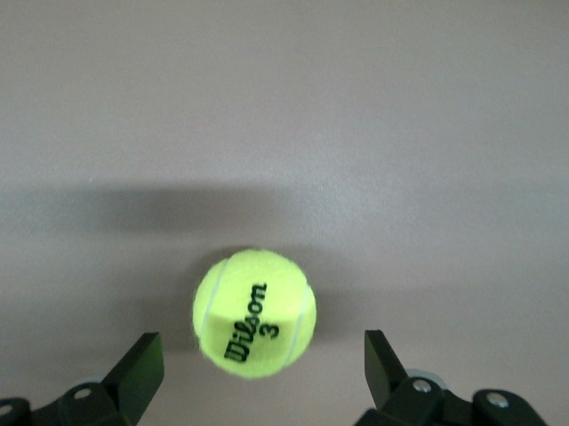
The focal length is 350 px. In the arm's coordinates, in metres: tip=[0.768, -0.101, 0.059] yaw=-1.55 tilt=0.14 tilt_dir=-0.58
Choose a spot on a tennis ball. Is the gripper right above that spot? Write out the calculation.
Tennis ball: pixel (255, 312)
Where the gripper would land: (263, 339)
Error right in the image: about -0.004 m
Error up in the image: about 0.013 m
Image right, in the arm's axes = (cos(yaw), sin(yaw)) = (cos(-1.55), sin(-1.55)) = (0.021, -1.000)
Image up, in the arm's axes = (-sin(yaw), cos(yaw)) = (1.000, 0.021)
Move = error right * image right + error up * image up = -0.004 * (0.021, -1.000) + 0.013 * (1.000, 0.021) = (0.013, 0.004) m
New position = tip + move = (0.768, -0.101) + (0.013, 0.004) = (0.781, -0.097) m
Distance to move = sqrt(0.013^2 + 0.004^2) = 0.014 m
Lined up (within 0.02 m)? 0.014 < 0.02, so yes
